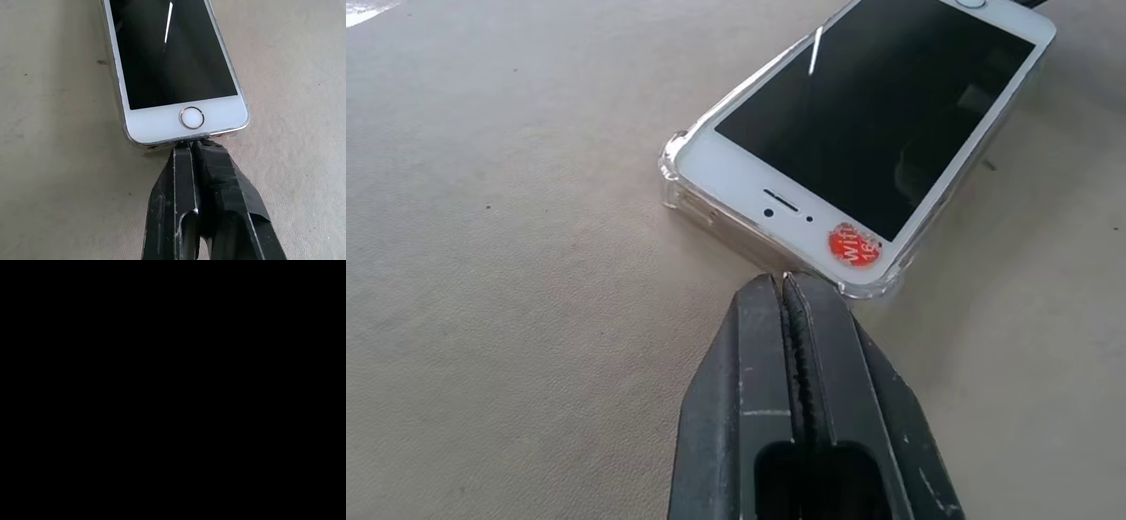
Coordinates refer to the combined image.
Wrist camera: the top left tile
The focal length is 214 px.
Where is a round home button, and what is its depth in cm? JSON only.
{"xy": [191, 117], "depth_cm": 9.5}
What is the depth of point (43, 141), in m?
0.095
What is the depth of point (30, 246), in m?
0.081
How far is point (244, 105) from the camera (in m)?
0.102
